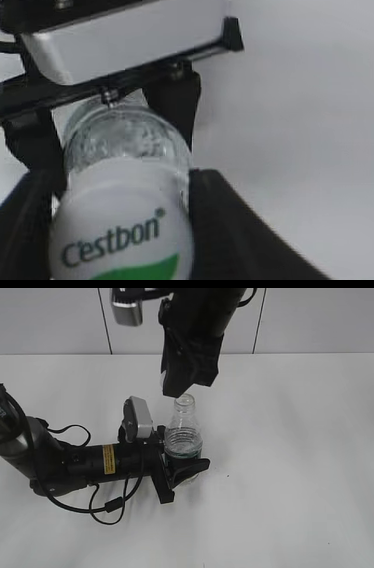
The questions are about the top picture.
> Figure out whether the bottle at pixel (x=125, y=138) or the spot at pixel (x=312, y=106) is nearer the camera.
The bottle at pixel (x=125, y=138)
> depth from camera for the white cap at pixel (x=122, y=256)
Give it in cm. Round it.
About 10 cm
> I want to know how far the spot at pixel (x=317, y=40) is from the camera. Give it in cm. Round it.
About 36 cm
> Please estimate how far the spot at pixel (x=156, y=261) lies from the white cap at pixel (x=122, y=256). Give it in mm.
About 6 mm
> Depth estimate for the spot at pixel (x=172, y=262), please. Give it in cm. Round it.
About 10 cm
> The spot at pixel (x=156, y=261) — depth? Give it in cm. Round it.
About 10 cm
